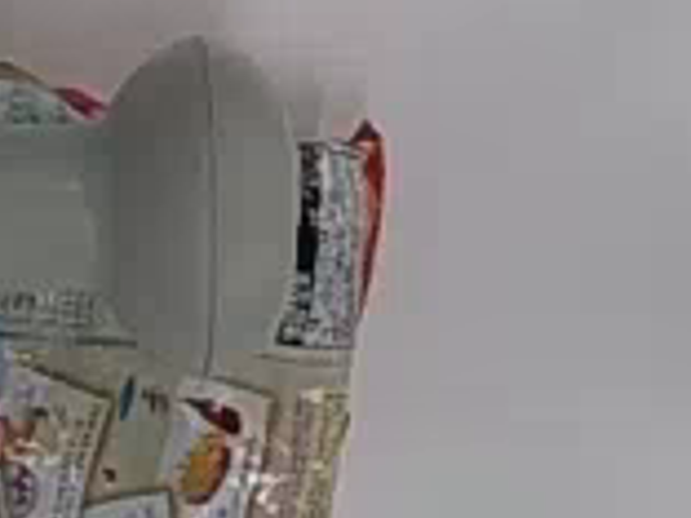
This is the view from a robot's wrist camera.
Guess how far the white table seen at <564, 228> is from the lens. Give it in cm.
Close to 43.1 centimeters.

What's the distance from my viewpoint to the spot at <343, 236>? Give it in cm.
Around 28.8 centimeters.

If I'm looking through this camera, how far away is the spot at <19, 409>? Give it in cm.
Its depth is about 23.0 centimeters.

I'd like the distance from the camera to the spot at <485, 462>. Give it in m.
It's roughly 0.422 meters from the lens.

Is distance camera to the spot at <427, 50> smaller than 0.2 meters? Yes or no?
no

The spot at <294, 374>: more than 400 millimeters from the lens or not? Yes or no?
no

